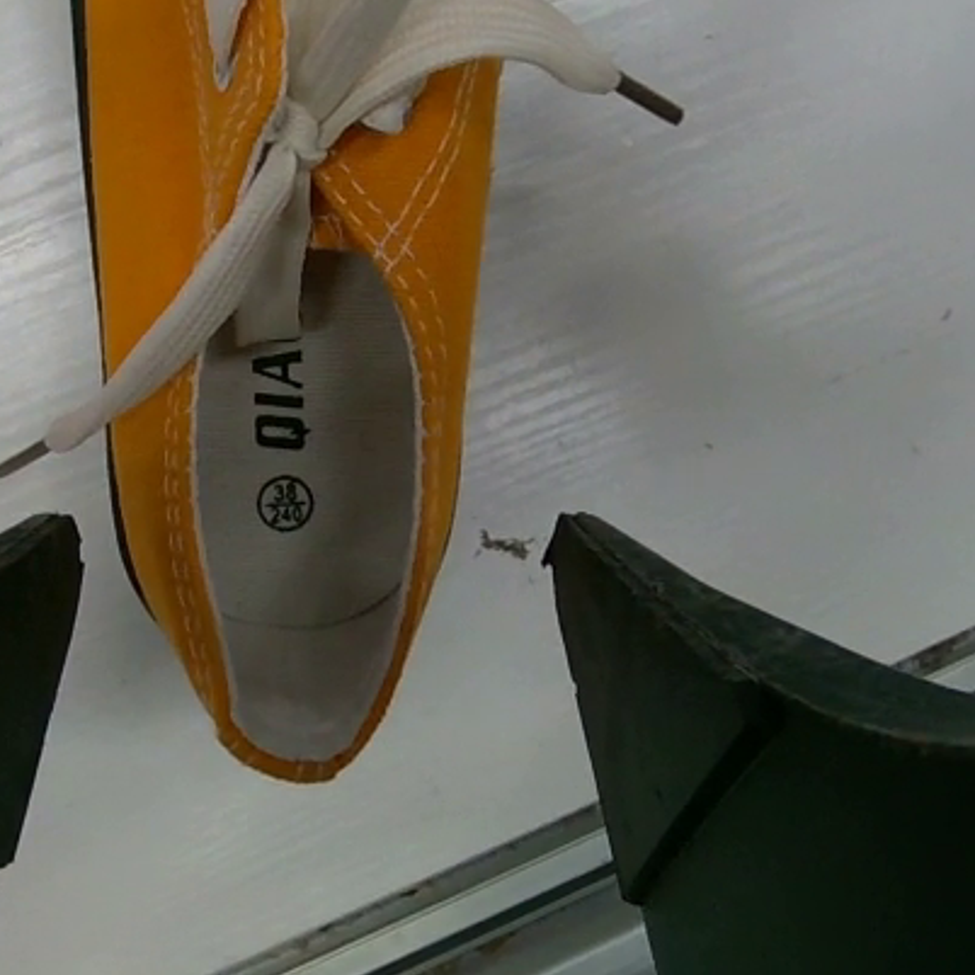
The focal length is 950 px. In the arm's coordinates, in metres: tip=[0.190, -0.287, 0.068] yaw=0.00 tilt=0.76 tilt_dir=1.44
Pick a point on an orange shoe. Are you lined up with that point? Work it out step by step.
Orange shoe: at (299, 15)
Where the gripper would land, going straight down: (298, 488)
Offset right in the image ~ -0.002 m
Offset up in the image ~ 0.071 m
Image right, in the arm's axes = (cos(yaw), sin(yaw)) = (cos(0.00), sin(0.00)) = (1.000, 0.000)
Image up, in the arm's axes = (-sin(yaw), cos(yaw)) = (0.000, 1.000)
Move = offset right * image right + offset up * image up = -0.002 * (1.000, 0.000) + 0.071 * (0.000, 1.000) = (-0.002, 0.071) m
New position = tip + move = (0.190, -0.287) + (-0.002, 0.071) = (0.188, -0.216) m
Length of the move = sqrt((-0.002)**2 + 0.071**2) = 0.071 m
Lined up (within 0.02 m)? 0.071 >= 0.02, so no
